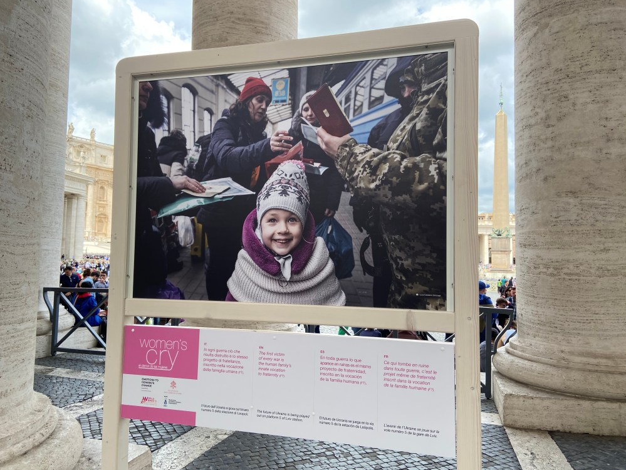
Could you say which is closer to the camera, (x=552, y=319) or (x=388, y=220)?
(x=388, y=220)

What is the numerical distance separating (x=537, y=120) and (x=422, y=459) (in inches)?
121

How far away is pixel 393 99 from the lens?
1.93m

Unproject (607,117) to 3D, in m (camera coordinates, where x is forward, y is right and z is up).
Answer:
(3.67, 2.47, 0.99)

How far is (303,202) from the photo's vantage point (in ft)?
6.67

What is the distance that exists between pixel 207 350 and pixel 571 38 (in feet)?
12.9

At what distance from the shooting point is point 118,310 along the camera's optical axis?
2.25 metres

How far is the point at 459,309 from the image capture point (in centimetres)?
186

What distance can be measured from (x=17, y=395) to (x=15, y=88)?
160cm

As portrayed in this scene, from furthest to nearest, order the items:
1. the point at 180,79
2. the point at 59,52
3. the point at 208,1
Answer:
the point at 59,52
the point at 208,1
the point at 180,79

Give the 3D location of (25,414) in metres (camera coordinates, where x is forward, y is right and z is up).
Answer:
(2.28, -1.52, -0.95)

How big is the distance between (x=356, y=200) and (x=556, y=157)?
8.90 feet

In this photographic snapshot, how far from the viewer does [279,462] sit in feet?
10.1

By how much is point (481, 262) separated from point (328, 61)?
57.2m

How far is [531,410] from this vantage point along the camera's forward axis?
143 inches

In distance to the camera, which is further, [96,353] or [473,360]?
[96,353]

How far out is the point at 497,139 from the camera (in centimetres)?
3654

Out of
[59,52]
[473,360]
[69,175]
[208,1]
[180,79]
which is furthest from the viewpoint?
[69,175]

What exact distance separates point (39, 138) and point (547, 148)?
12.8 ft

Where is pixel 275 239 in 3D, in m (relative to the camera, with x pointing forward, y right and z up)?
(2.08, -0.18, -0.02)

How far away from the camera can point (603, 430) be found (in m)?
3.49

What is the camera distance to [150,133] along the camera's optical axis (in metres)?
2.27

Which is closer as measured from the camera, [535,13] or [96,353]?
[535,13]
